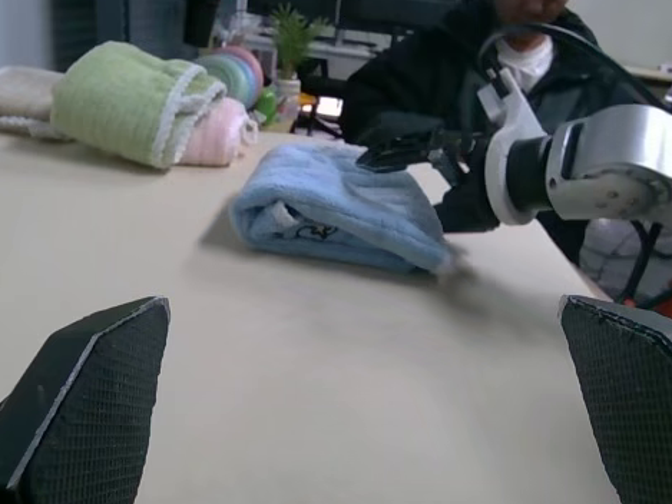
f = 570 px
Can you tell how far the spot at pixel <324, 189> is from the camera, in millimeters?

About 387 millimeters.

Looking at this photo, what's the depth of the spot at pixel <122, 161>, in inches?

About 21.0 inches.

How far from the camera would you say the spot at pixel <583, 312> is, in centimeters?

About 9.6 centimeters.

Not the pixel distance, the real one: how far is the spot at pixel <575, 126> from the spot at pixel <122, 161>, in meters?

About 0.396 meters.

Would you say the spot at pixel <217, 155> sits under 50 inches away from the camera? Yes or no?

Yes.

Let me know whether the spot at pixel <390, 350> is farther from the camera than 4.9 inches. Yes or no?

Yes.

